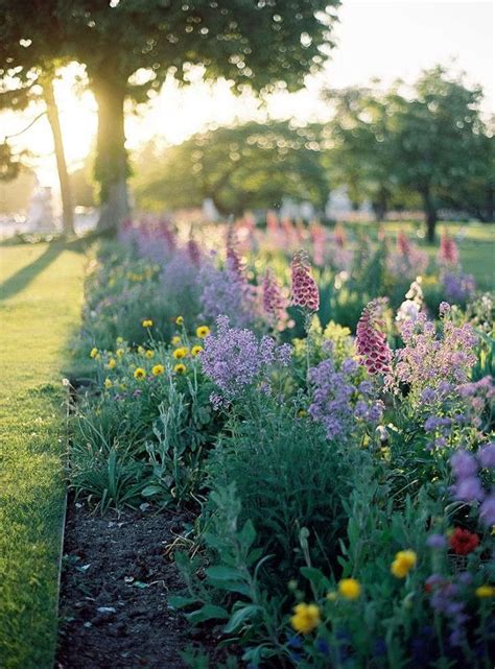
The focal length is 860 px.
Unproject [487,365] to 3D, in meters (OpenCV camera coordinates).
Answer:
(1.61, 0.21, 5.73)

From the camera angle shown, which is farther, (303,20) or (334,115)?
(334,115)

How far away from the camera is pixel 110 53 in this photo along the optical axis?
66.0 feet

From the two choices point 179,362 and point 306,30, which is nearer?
point 179,362

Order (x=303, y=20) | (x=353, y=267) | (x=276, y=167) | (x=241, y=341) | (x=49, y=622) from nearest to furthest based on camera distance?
(x=49, y=622) → (x=241, y=341) → (x=353, y=267) → (x=303, y=20) → (x=276, y=167)

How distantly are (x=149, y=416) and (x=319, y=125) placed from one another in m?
44.2

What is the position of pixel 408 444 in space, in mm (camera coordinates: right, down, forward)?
(808, 549, 4285)

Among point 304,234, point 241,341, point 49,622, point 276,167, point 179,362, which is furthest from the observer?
point 276,167

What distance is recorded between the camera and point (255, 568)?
3244mm

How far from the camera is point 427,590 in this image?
8.82 feet

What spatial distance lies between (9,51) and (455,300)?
470 inches

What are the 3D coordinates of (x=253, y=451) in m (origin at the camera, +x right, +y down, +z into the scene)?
(0.03, 0.52, 3.78)

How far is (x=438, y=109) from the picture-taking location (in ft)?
94.9

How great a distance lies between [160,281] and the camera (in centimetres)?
1102

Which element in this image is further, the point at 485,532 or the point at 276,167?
the point at 276,167

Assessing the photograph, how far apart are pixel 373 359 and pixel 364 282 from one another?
21.6ft

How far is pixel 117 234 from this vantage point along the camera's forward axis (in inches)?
891

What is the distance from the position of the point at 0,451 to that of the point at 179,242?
8.60 metres

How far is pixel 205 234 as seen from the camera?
14555mm

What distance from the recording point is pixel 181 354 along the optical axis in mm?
5516

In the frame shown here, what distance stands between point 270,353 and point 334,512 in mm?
746

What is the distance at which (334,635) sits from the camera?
2.38 metres

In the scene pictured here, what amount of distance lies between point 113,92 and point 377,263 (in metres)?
14.4
